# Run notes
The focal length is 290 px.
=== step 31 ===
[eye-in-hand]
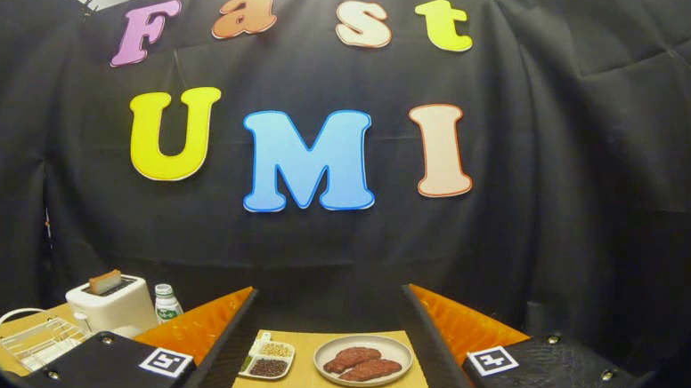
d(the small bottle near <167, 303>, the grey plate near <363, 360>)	41.9 cm
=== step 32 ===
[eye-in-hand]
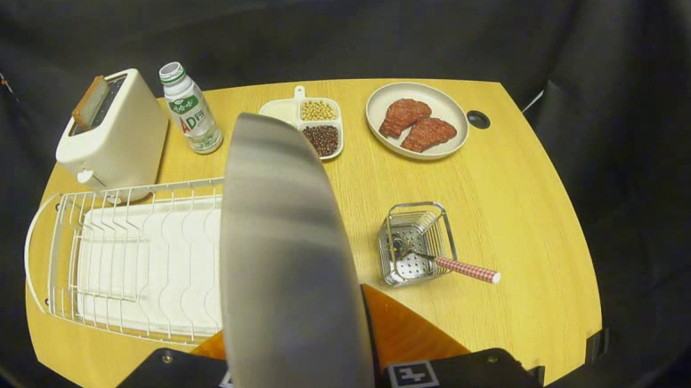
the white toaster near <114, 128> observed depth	31.2 cm
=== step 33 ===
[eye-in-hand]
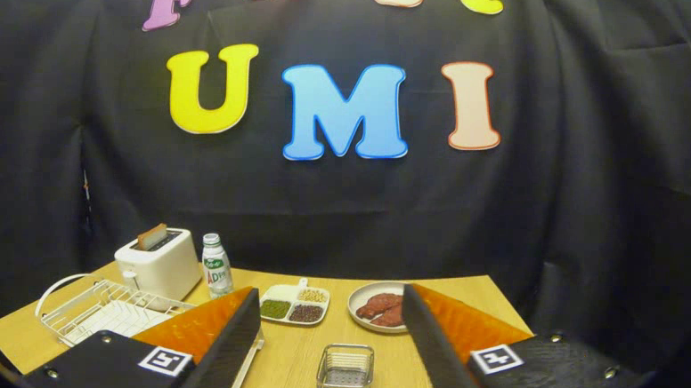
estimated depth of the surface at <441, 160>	81.7 cm
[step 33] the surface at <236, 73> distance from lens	74.9 cm
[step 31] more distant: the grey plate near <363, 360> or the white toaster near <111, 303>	the grey plate
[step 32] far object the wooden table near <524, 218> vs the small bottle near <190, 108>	the wooden table
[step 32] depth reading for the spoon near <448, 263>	28.8 cm
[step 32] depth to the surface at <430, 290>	38.7 cm
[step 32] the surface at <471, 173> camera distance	49.8 cm
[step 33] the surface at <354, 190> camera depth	83.4 cm
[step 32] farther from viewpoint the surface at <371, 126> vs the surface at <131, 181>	the surface at <371, 126>
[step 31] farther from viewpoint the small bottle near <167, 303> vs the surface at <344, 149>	the surface at <344, 149>
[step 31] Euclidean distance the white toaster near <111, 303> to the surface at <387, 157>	78.8 cm
